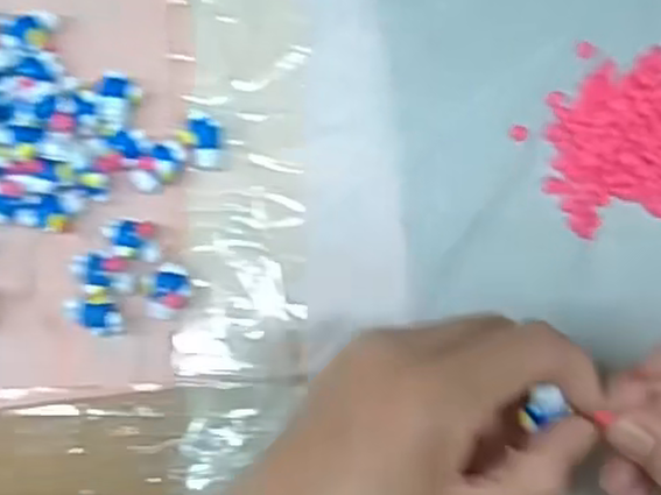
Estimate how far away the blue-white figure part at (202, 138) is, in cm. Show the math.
Opposite edges: (201, 113), (201, 169)
True span ~ 2.1 cm
Span in the image = 169 - 113 = 56 px
Focal length ~ 830 px
Depth = focal length * true span / span in the image = 830 * 2.1 / 56 = 31.1 cm
